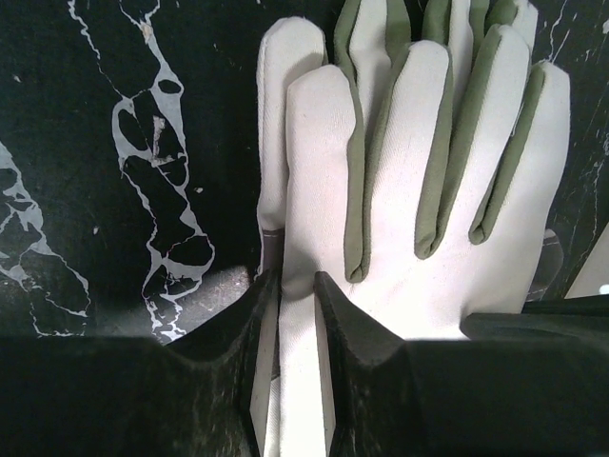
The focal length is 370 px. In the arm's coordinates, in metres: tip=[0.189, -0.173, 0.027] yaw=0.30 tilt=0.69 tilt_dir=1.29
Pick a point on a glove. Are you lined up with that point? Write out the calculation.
Glove: at (428, 190)
Spot straight below the gripper: (295, 278)
Error right in the image ≈ 0.055 m
Error up in the image ≈ 0.032 m
Image right, in the arm's axes = (cos(yaw), sin(yaw)) = (cos(0.30), sin(0.30)) = (0.955, 0.296)
Image up, in the arm's axes = (-sin(yaw), cos(yaw)) = (-0.296, 0.955)
Move = error right · image right + error up · image up = 0.055 · (0.955, 0.296) + 0.032 · (-0.296, 0.955) = (0.043, 0.047) m
Target = tip + move = (0.189, -0.173) + (0.043, 0.047) = (0.232, -0.126) m
Length of the move = √(0.043² + 0.047²) = 0.064 m
Lined up (within 0.02 m)? 0.064 ≥ 0.02, so no
